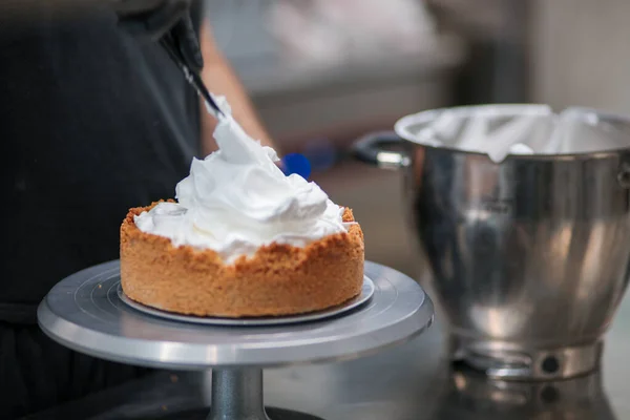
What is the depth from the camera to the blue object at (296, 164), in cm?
240.8
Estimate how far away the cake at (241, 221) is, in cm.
138.9
